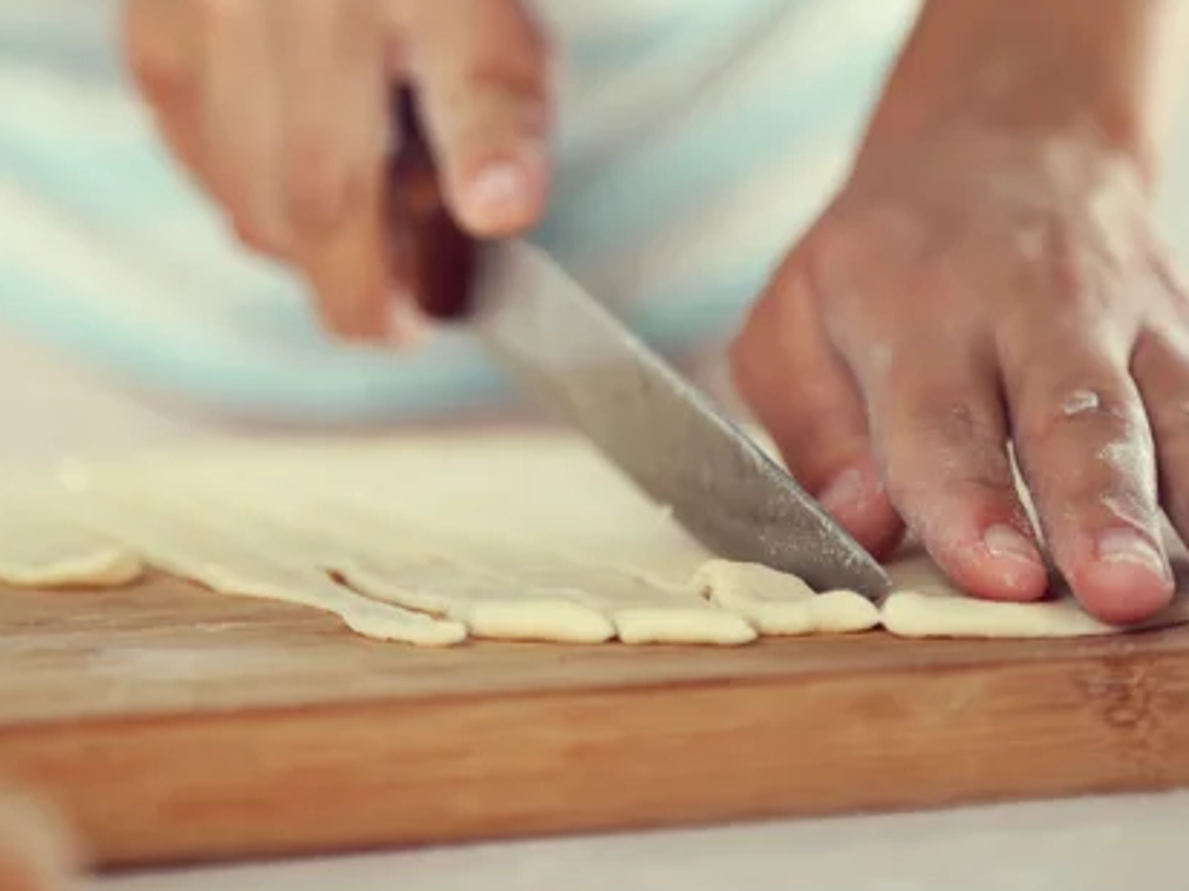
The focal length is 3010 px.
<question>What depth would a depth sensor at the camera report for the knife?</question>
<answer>29.9 inches</answer>
